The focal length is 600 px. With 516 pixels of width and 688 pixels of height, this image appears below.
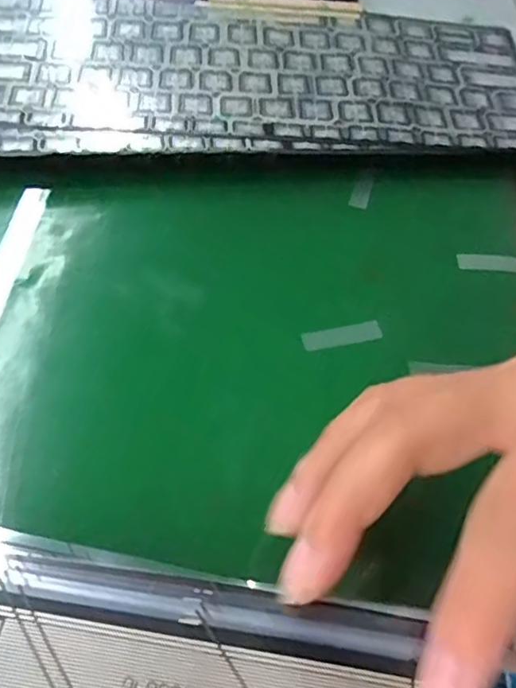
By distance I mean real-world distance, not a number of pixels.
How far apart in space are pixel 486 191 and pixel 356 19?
125 mm

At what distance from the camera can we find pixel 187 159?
26.7cm

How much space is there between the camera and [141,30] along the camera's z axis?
30.6 cm

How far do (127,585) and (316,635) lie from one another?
0.05 metres

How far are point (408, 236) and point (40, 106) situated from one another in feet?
0.57

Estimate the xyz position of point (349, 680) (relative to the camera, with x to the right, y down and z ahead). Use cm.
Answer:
(2.1, 7.6, 13.5)

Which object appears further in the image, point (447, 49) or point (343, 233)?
point (447, 49)

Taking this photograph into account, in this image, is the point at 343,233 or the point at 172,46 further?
the point at 172,46

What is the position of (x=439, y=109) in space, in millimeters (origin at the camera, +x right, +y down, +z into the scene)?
(91, -117, 306)

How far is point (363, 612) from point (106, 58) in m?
0.27

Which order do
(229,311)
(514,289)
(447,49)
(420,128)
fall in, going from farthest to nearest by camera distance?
(447,49), (420,128), (514,289), (229,311)

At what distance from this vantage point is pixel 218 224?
0.845 feet

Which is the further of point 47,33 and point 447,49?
point 447,49

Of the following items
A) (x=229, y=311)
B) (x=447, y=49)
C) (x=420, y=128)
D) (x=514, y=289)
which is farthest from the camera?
(x=447, y=49)

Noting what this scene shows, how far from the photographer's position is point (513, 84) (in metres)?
0.32

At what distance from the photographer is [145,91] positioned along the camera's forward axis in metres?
0.29

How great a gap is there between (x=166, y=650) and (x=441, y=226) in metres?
0.21

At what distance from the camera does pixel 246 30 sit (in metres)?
0.32

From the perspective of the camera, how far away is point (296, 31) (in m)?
0.32

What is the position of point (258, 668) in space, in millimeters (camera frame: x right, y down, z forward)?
(0, 74, 137)

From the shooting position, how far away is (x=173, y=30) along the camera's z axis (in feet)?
1.01

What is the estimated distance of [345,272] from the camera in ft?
0.85

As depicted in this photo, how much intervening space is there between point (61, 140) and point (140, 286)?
0.263 ft
